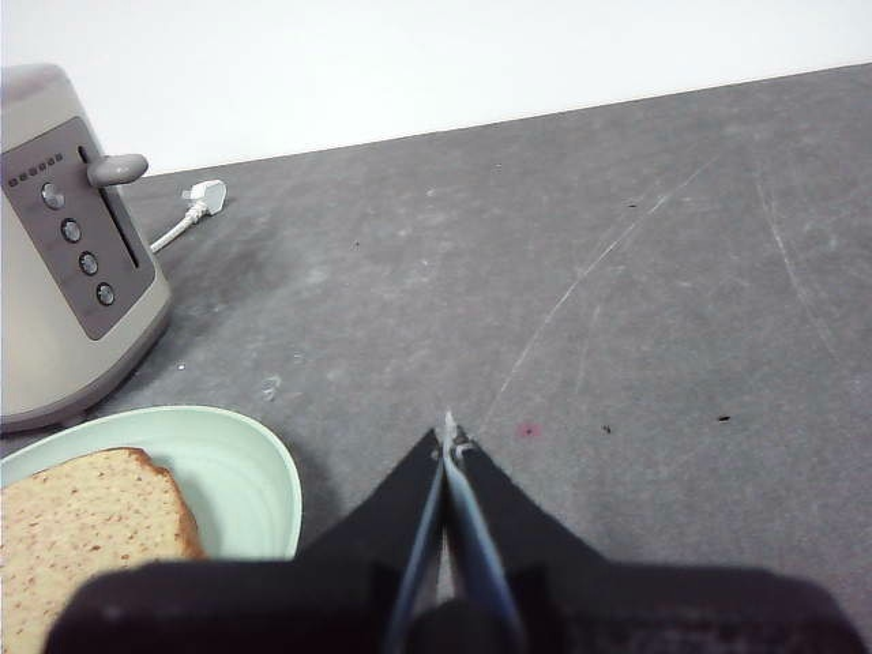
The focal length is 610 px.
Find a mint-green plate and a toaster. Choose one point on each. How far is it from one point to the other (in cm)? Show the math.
Mint-green plate: pixel (235, 470), depth ≈ 30.7 cm
Toaster: pixel (86, 292), depth ≈ 35.8 cm
Offset in the image plane ≈ 13.8 cm
Depth offset = 35.8 - 30.7 = 5.1 cm
Distance = sqrt(offset in the image plane^2 + depth offset^2) = sqrt(13.8^2 + 5.1^2) = 14.7 cm
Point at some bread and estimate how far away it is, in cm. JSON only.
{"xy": [101, 511], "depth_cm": 27.7}
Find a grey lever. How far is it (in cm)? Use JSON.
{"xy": [123, 169], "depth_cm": 36.2}
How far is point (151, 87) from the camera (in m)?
0.771
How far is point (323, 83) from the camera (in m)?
0.752
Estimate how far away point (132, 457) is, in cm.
30.7
